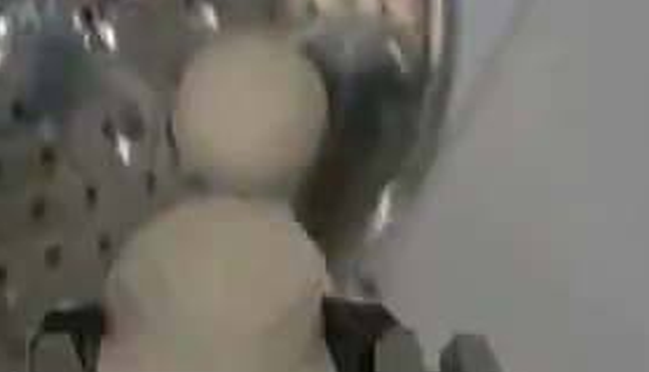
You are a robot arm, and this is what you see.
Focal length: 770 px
What's the z-distance of the spot at pixel column 394, row 136 from the camera?
1) 34.6 centimeters
2) 70.8 centimeters
1)
Depth estimate for the spot at pixel column 568, row 284, please.
1) 50.6 centimeters
2) 146.4 centimeters
3) 86.0 centimeters
1)
What's the z-distance of the spot at pixel column 48, row 157 from the camera?
1) 32.4 centimeters
2) 53.2 centimeters
1)
What distance is the spot at pixel column 221, row 17 from the camera at?
1) 8.1 centimeters
2) 13.3 centimeters
3) 36.1 centimeters
4) 21.9 centimeters
3)
What's the distance from my viewpoint to the spot at pixel column 57, row 57?
1) 12.7 centimeters
2) 20.1 centimeters
3) 8.0 centimeters
4) 32.0 centimeters
4)
Is the spot at pixel column 134, row 186 set back farther from the camera than the spot at pixel column 584, row 263?
1) No
2) Yes
1)
How far is the spot at pixel column 134, row 186 away from the spot at pixel column 48, row 157?
1) 4.3 centimeters
2) 12.2 centimeters
3) 7.3 centimeters
4) 20.3 centimeters
1)
